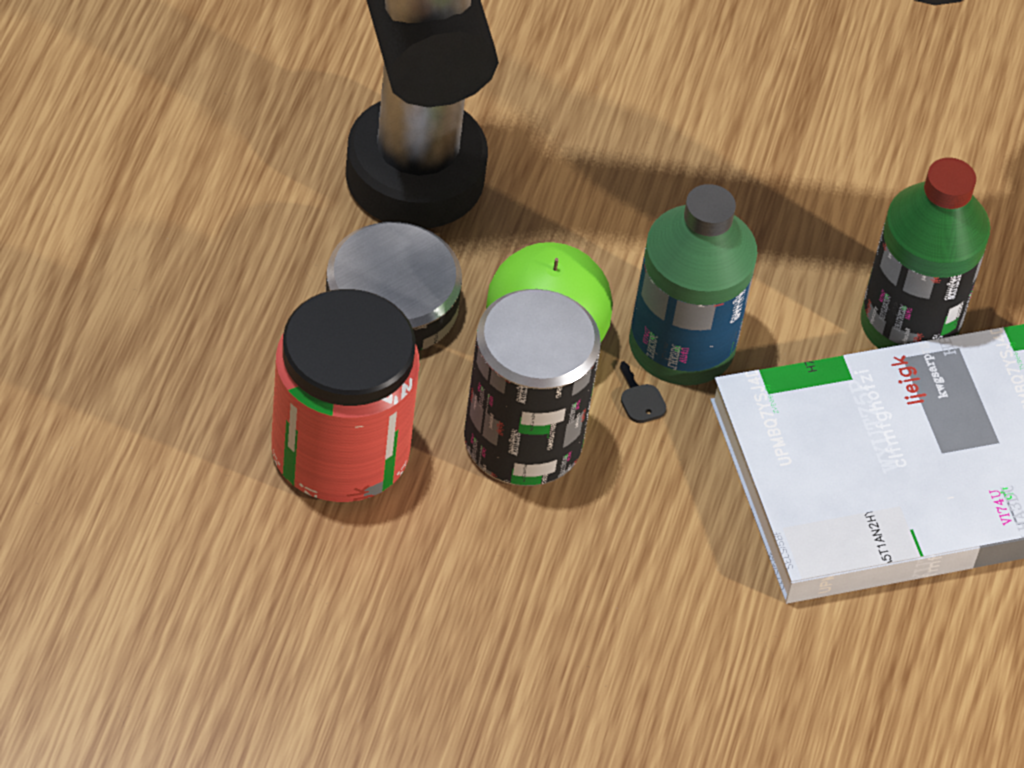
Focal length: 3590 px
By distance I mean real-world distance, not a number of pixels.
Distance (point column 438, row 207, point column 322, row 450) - 0.23m.
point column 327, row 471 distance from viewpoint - 2.15m.
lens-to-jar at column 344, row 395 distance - 2.09m.
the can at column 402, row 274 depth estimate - 2.25m.
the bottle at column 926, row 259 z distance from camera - 2.21m.
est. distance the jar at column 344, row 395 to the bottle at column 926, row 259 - 0.38m.
